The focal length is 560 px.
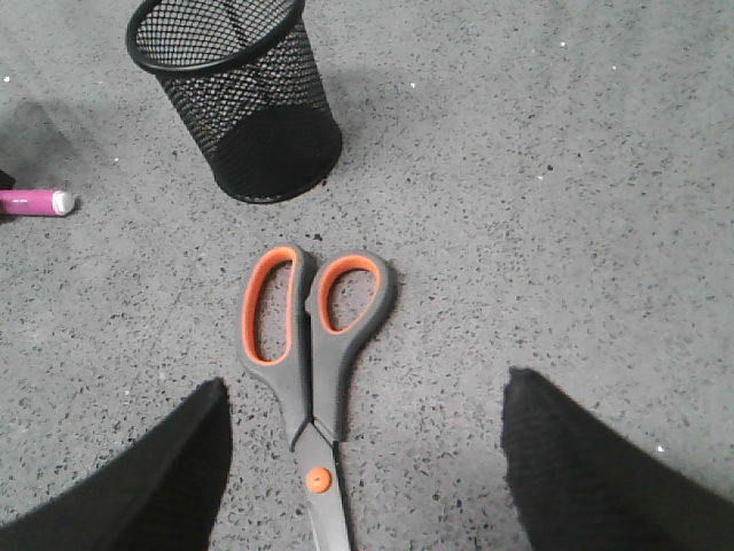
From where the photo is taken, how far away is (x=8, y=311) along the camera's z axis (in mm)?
321

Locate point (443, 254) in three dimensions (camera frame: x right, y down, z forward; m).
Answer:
(0.037, -0.005, 0.285)

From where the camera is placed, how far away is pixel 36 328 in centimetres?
31.0

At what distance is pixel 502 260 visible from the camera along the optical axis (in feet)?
0.902

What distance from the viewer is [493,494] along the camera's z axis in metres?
0.217

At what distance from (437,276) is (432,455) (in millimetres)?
87

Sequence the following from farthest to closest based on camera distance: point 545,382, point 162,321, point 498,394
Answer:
point 162,321 → point 498,394 → point 545,382

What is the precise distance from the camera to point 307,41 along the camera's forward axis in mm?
284

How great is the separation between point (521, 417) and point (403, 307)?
16.9 cm

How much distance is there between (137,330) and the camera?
295 mm

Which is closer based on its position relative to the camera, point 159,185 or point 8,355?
point 8,355

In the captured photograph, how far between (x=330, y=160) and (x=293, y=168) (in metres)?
0.028

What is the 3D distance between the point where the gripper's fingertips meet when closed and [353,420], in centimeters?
13.3

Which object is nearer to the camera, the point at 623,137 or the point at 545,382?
the point at 545,382

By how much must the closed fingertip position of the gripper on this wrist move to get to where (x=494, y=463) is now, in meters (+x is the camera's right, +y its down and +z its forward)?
(0.048, 0.047, 0.106)

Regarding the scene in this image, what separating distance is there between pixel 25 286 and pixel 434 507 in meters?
0.264

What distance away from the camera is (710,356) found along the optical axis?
0.754 ft

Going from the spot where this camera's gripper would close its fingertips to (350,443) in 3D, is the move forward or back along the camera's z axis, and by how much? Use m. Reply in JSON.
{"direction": "forward", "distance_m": 0.123}

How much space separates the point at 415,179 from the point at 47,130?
0.935 feet

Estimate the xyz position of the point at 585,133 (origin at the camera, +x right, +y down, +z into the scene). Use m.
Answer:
(0.118, -0.071, 0.310)

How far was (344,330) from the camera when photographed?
0.849ft

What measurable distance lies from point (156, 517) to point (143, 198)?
30.9 centimetres

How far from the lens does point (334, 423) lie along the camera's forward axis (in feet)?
0.783

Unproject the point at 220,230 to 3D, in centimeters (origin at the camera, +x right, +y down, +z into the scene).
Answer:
(-8.7, -1.9, 32.5)

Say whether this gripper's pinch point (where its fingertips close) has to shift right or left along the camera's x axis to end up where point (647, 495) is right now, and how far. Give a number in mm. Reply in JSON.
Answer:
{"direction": "right", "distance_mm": 34}

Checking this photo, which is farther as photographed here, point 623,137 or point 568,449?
point 623,137

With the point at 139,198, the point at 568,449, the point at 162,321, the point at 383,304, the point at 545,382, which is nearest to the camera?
the point at 568,449
